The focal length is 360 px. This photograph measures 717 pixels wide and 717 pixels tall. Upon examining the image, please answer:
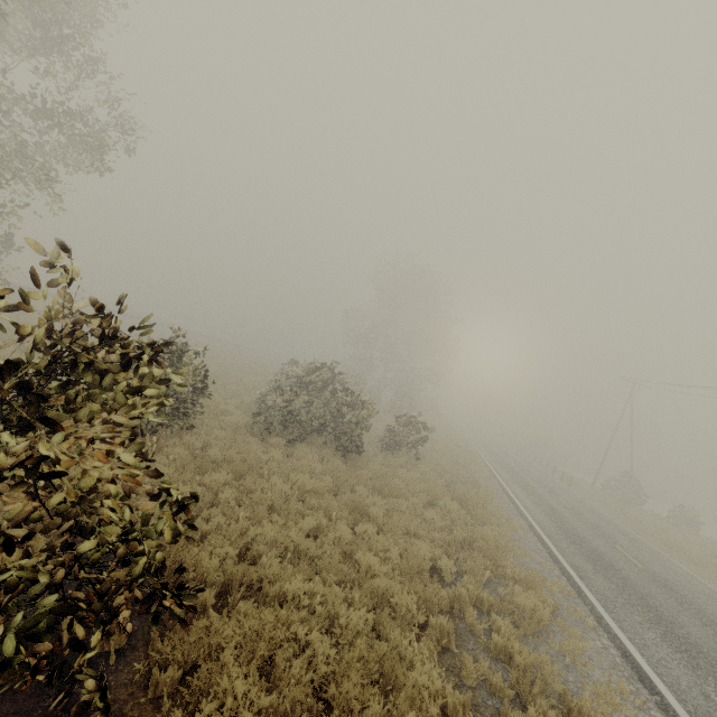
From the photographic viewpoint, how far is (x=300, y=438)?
1346 centimetres

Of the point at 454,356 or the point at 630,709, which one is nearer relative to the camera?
the point at 630,709

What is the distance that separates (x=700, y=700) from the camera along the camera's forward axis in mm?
6211

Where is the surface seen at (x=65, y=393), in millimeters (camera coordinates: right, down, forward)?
(-2672, 322, 3270)

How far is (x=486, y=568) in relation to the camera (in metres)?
8.62

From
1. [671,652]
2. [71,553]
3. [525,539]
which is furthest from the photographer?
[525,539]

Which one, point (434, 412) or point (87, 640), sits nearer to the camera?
point (87, 640)

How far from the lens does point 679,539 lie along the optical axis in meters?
21.2

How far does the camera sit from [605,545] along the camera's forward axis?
14383mm

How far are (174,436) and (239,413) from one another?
4.93 meters

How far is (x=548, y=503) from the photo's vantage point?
1898 cm

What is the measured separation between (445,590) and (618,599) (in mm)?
6122

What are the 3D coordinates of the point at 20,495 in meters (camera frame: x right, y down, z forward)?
(-2.87, 1.16, 3.04)

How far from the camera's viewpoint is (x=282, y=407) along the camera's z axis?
1340cm

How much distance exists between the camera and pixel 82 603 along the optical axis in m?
3.20

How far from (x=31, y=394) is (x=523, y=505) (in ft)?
61.5

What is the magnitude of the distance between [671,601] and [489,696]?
9.56m

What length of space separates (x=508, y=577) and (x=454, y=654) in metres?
3.35

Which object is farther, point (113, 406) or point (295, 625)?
point (295, 625)

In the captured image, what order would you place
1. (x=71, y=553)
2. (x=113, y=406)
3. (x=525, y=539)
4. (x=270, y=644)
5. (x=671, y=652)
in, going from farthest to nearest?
1. (x=525, y=539)
2. (x=671, y=652)
3. (x=270, y=644)
4. (x=113, y=406)
5. (x=71, y=553)

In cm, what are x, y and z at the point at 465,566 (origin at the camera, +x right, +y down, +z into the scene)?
(242, 470, 811)
